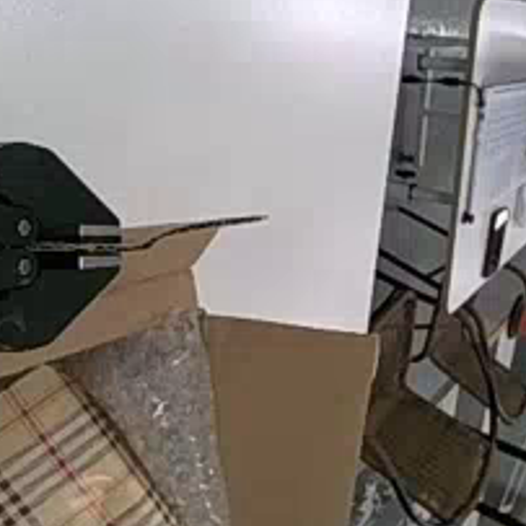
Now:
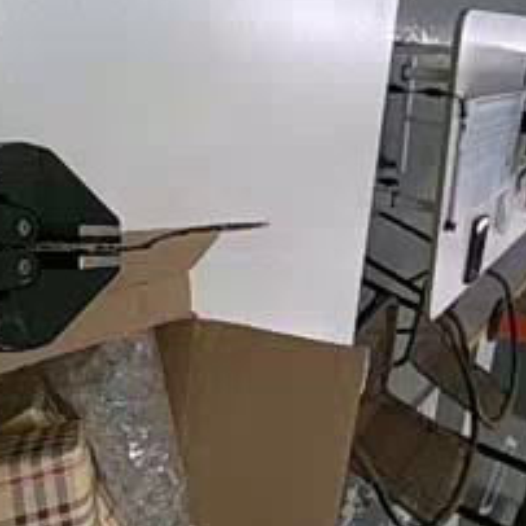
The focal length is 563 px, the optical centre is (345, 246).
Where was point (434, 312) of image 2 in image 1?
[451, 305]
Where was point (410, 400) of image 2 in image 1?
[429, 396]
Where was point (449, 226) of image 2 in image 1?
[467, 218]
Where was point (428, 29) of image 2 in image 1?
[446, 22]
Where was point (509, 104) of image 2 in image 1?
out of view
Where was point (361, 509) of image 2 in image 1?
[379, 505]
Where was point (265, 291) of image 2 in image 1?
[275, 277]
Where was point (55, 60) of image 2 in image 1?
[53, 31]
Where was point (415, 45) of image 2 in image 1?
[433, 38]
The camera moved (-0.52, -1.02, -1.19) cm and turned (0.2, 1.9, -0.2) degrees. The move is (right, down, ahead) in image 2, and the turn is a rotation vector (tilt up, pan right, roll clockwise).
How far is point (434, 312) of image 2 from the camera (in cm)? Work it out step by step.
Same point in image 1: (451, 305)
Lens distortion: small
Corrected for the turn = (451, 305) rotated by (-0.2, -1.9, 0.2) degrees = (432, 307)
Parallax in y = 307 − 312 = -5 px, too small to triangulate
Estimated depth ≈ 116.1 cm
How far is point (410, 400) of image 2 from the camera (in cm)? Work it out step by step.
Same point in image 1: (429, 396)
Lens distortion: small
Corrected for the turn = (429, 396) rotated by (-0.2, -1.9, 0.2) degrees = (410, 398)
Parallax in y = 398 − 400 = -2 px, too small to triangulate
Estimated depth ≈ 349.8 cm
